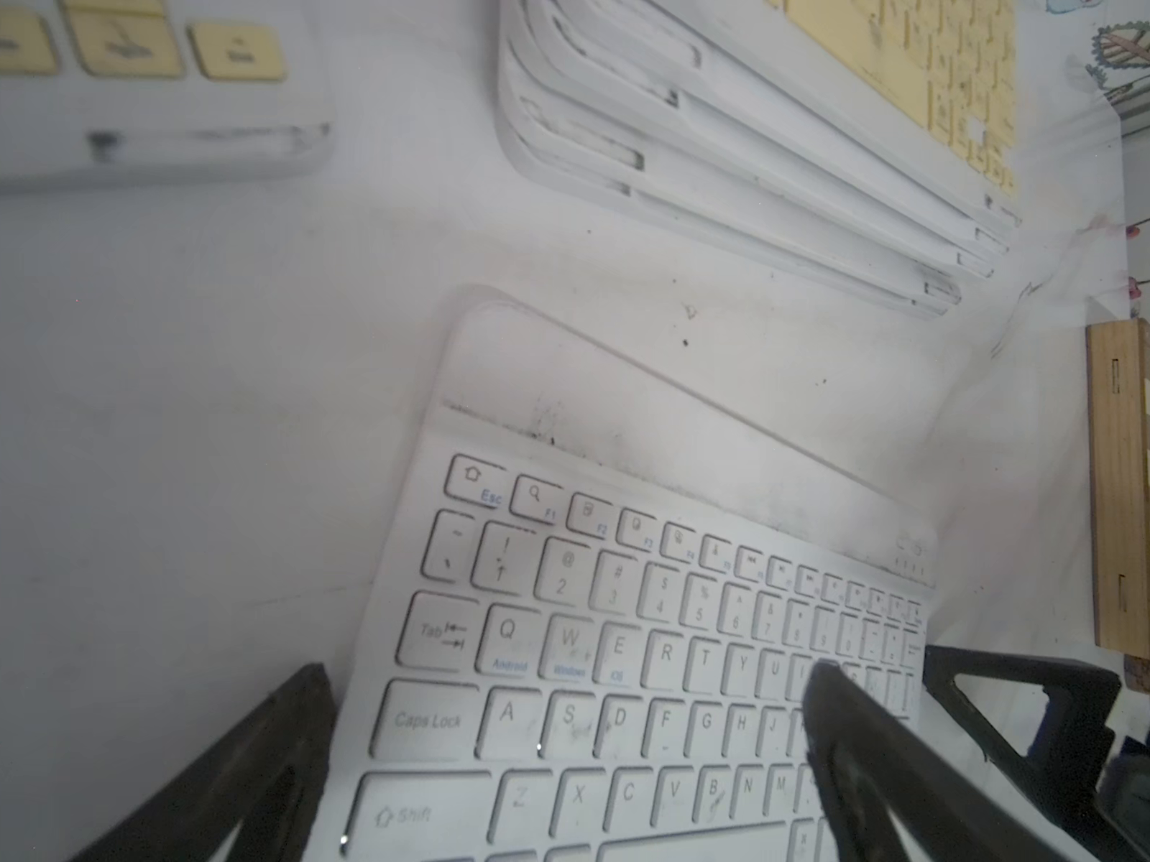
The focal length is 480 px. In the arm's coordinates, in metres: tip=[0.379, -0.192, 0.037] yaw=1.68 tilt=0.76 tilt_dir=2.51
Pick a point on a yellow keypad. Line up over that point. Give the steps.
Yellow keypad: at (238, 52)
Going straight down, the gripper lands at: (517, 652)
Gap right in the picture ≈ -0.059 m
Gap up in the picture ≈ 0.115 m
Picture right, in the arm's axes = (cos(yaw), sin(yaw)) = (cos(1.68), sin(1.68)) = (-0.109, 0.994)
Picture up, in the arm's axes = (-sin(yaw), cos(yaw)) = (-0.994, -0.109)
Move = gap right × picture right + gap up × picture up = -0.059 × (-0.109, 0.994) + 0.115 × (-0.994, -0.109) = (-0.108, -0.071) m
New position = tip + move = (0.379, -0.192) + (-0.108, -0.071) = (0.271, -0.263) m
Length of the move = √((-0.108)² + (-0.071)²) = 0.129 m
Lined up already (within 0.02 m)? 0.129 ≥ 0.02, so no
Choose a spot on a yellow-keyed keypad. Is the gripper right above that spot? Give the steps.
Yellow-keyed keypad: at (128, 46)
Going straight down, the gripper lands at: (517, 652)
Gap right in the picture ≈ -0.074 m
Gap up in the picture ≈ 0.110 m
Picture right, in the arm's axes = (cos(yaw), sin(yaw)) = (cos(1.68), sin(1.68)) = (-0.109, 0.994)
Picture up, in the arm's axes = (-sin(yaw), cos(yaw)) = (-0.994, -0.109)
Move = gap right × picture right + gap up × picture up = -0.074 × (-0.109, 0.994) + 0.110 × (-0.994, -0.109) = (-0.101, -0.086) m
New position = tip + move = (0.379, -0.192) + (-0.101, -0.086) = (0.278, -0.278) m
Length of the move = √((-0.101)² + (-0.086)²) = 0.133 m
Lined up (within 0.02 m)? 0.133 ≥ 0.02, so no
